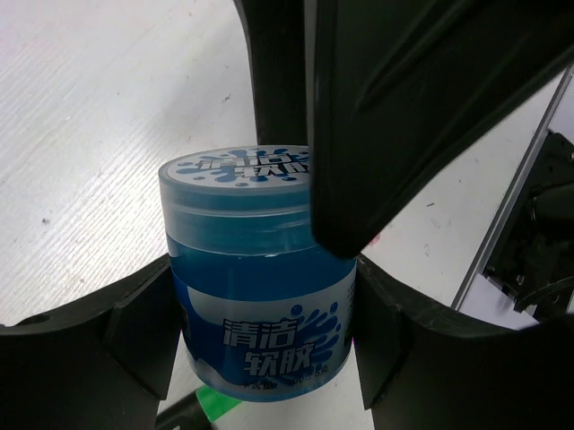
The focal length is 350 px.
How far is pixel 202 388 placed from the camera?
0.272m

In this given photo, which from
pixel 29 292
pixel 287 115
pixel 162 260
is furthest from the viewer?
pixel 29 292

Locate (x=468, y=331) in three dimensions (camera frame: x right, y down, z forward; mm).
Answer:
(34, 21, 64)

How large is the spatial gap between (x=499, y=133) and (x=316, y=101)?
0.411 m

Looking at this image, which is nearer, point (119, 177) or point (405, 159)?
point (405, 159)

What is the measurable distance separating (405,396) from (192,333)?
63mm

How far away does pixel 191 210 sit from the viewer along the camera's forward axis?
9.1 centimetres

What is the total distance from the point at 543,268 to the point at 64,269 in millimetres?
460

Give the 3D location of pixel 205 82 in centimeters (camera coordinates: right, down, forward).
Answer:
(-6.6, -12.1, 31.3)

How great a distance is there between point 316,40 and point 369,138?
0.022 m

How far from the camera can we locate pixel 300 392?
4.12 inches

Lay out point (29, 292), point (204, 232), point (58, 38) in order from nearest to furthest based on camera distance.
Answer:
point (204, 232) < point (29, 292) < point (58, 38)

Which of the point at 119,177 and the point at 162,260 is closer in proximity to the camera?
the point at 162,260

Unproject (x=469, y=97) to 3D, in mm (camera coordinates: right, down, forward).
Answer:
(37, -24, 68)

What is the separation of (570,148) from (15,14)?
574mm

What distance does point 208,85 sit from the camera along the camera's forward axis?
0.313 metres

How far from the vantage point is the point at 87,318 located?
2.98 inches

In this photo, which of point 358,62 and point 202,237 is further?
point 202,237

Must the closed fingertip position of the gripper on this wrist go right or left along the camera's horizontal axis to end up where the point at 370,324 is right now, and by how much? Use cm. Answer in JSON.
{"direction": "right", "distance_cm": 3.2}

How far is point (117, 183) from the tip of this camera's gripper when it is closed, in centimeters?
18.9

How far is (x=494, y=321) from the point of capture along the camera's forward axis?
0.359 meters

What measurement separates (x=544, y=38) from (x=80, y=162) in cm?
29.8

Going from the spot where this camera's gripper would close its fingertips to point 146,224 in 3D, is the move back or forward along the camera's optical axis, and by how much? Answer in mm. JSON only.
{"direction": "forward", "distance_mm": 135}

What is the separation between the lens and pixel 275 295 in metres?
0.092

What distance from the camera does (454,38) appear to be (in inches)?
2.54

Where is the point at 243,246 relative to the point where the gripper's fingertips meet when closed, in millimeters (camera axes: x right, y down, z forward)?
(-4, -10, -61)

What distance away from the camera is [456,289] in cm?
35.5
